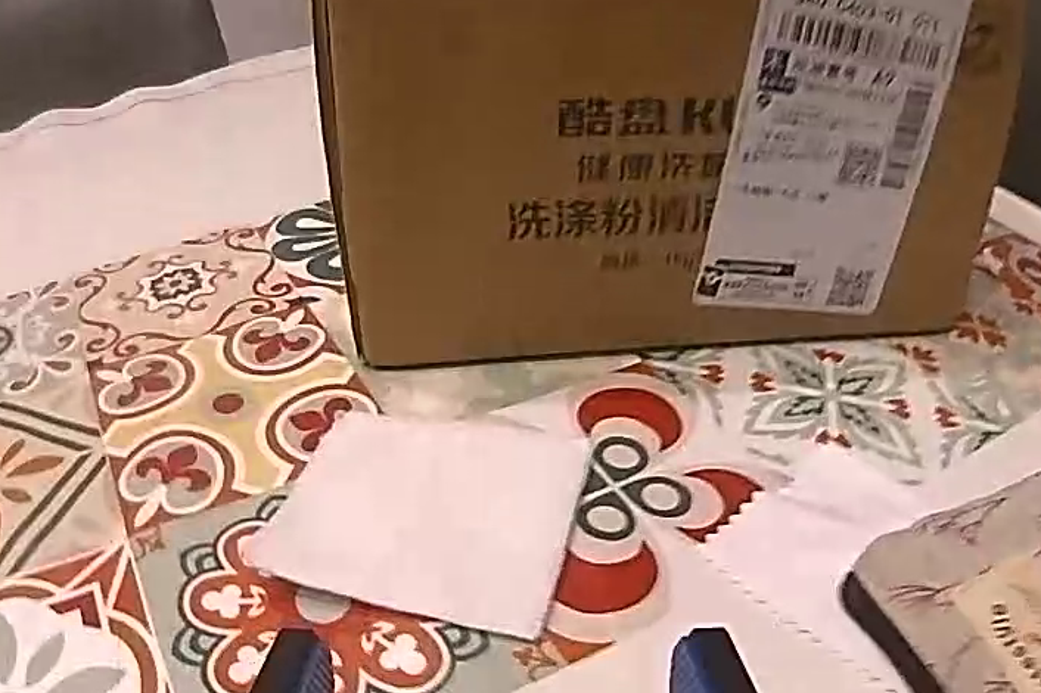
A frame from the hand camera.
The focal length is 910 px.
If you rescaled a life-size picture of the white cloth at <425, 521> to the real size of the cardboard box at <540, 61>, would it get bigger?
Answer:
yes
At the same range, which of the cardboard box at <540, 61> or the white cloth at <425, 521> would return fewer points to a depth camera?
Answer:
the white cloth
